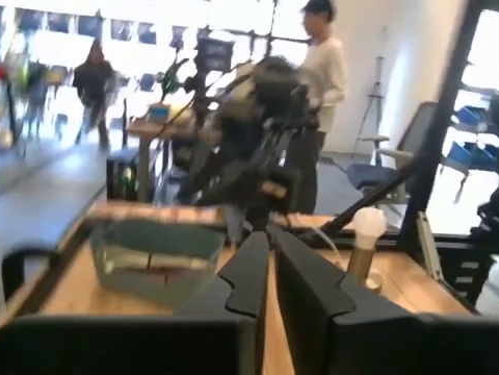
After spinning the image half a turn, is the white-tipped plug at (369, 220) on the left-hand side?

yes

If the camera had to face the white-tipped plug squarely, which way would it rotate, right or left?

right

